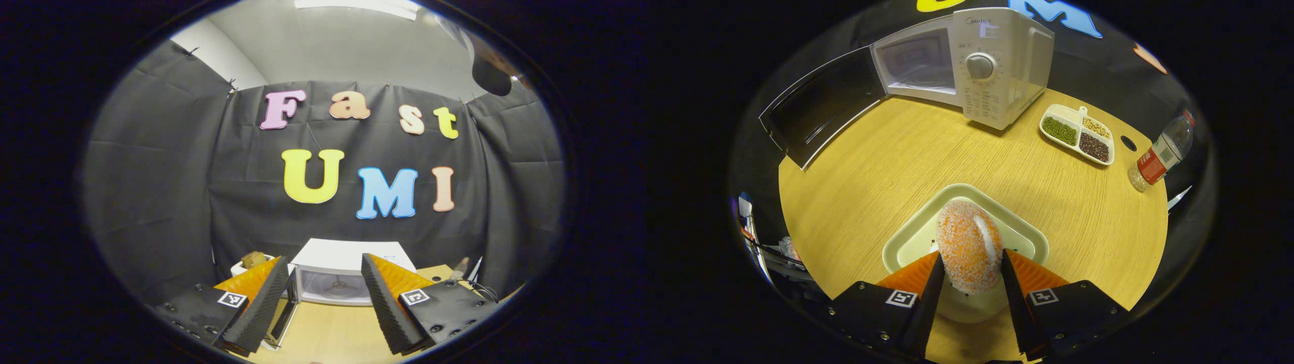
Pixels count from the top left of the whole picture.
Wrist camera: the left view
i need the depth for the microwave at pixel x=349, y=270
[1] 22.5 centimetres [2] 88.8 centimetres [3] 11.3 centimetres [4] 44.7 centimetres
[4]
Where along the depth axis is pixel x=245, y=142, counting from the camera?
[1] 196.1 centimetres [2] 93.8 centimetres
[2]
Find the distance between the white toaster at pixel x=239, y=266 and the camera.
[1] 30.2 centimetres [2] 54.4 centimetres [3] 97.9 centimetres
[2]
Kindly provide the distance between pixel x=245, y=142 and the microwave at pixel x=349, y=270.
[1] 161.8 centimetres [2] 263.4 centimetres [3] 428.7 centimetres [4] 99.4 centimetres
[4]
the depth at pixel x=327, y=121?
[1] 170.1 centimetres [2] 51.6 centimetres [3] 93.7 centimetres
[3]
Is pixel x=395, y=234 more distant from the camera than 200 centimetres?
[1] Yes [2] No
[2]
